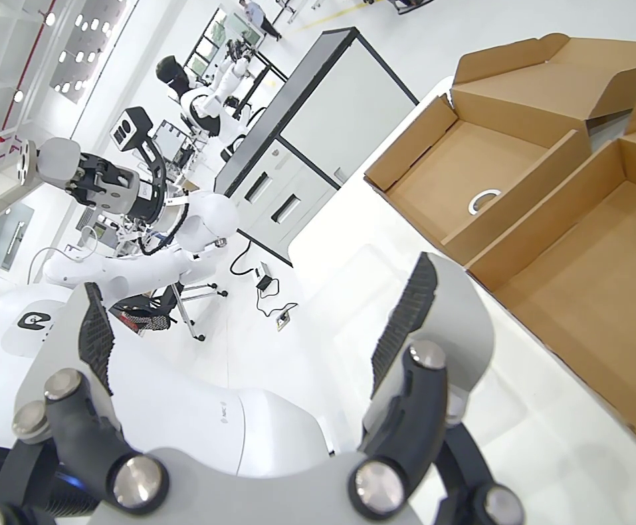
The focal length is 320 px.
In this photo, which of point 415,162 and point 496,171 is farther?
point 415,162

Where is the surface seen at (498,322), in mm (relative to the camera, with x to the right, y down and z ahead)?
(226, 78, 439)

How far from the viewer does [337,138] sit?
1.068 metres

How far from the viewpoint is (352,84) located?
99.4cm

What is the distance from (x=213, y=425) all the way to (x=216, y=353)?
2665mm

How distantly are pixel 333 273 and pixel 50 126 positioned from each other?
702.9 cm

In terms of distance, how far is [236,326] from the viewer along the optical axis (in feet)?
9.313

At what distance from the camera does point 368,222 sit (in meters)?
0.751

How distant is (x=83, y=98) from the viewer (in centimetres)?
502.3

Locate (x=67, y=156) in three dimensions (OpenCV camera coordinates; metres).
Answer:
(-0.299, -0.127, 0.335)

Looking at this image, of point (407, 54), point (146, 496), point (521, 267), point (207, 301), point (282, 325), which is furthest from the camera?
point (207, 301)

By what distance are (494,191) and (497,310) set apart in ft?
0.635

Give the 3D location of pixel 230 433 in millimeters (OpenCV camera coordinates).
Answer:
(-133, 257, 455)

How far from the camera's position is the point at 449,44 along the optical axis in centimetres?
227.3

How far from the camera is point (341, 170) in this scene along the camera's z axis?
1140 mm

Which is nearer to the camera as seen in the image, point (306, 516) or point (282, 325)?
point (306, 516)

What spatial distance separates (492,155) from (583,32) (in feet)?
5.063

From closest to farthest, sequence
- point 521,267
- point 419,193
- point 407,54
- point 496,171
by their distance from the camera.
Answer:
1. point 521,267
2. point 496,171
3. point 419,193
4. point 407,54

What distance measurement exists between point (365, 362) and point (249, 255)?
2684 millimetres

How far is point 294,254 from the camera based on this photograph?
92.9 cm

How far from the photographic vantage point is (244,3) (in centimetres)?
459.7

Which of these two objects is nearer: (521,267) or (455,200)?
(521,267)

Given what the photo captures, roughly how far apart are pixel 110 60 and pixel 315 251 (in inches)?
243.61
